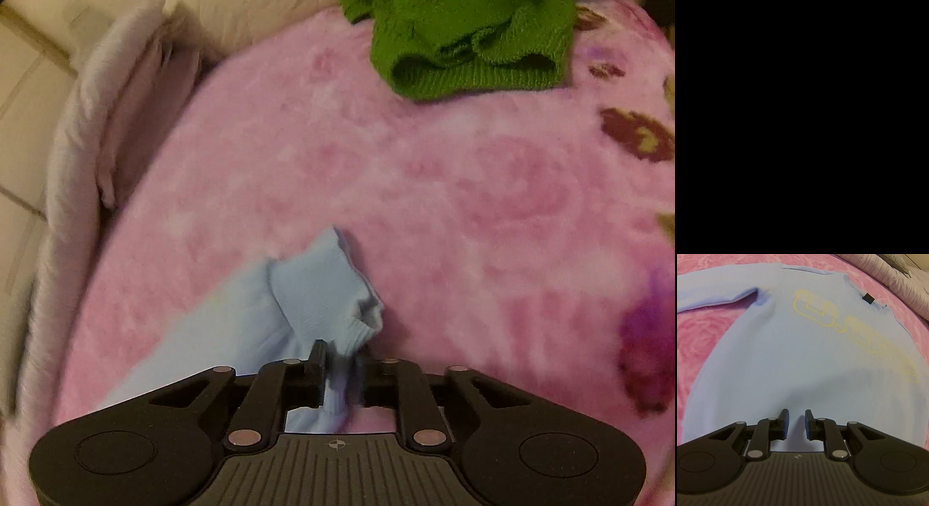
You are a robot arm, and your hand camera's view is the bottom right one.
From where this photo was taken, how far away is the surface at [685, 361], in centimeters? Roughly 15.3 cm.
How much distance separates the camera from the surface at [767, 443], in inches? Roughly 2.9 in from the viewpoint.
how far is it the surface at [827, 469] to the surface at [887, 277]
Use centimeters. Roughly 70.1 cm in a straight line.
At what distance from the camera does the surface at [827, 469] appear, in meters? Around 0.054 m.
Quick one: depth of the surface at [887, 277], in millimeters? 421 mm or so.
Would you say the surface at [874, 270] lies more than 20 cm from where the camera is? Yes
